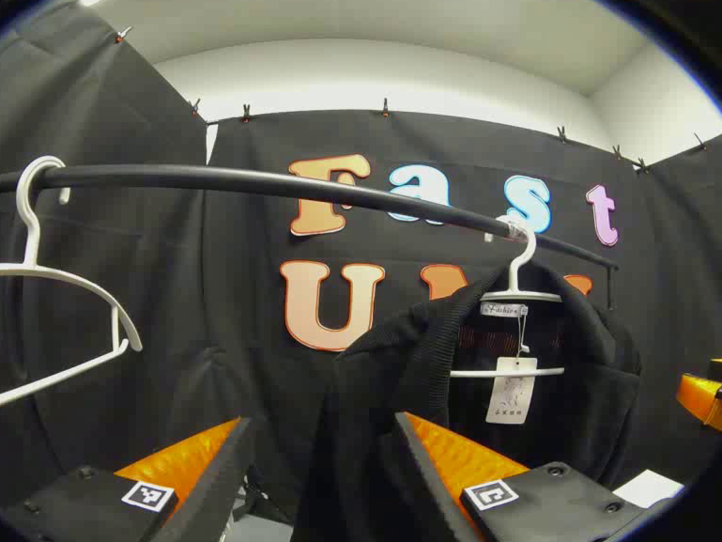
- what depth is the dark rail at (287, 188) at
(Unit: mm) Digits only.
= 204
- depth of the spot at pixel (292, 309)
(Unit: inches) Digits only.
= 36.7
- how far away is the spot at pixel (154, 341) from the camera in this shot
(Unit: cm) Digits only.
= 71.7
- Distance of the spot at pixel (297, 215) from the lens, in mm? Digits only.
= 987
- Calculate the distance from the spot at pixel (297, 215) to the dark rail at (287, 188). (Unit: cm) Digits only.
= 81.3
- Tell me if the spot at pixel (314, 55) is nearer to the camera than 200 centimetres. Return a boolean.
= true
